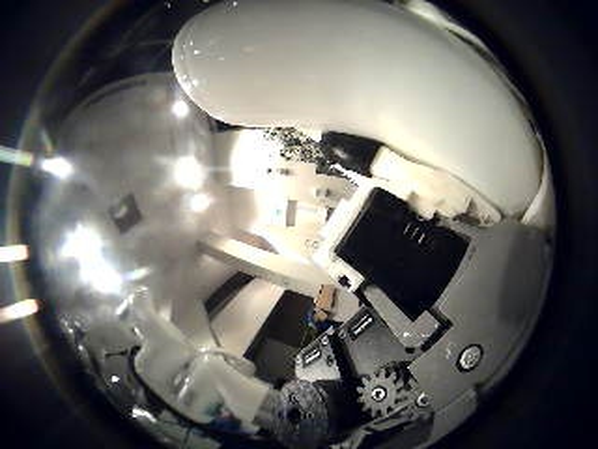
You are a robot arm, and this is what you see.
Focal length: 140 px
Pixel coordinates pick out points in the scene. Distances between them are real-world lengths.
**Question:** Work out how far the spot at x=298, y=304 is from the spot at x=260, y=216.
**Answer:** 288 cm

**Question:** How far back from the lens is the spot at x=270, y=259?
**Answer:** 303 cm

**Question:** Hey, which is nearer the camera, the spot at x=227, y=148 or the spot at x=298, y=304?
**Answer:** the spot at x=227, y=148

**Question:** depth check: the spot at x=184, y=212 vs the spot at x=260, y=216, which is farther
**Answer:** the spot at x=260, y=216

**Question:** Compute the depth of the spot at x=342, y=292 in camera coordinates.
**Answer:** 203 cm

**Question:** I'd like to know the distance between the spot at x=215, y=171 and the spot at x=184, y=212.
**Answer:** 133 cm

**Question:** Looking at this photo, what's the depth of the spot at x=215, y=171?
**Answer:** 328 cm

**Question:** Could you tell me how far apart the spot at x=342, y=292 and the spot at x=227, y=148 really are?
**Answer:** 382 cm

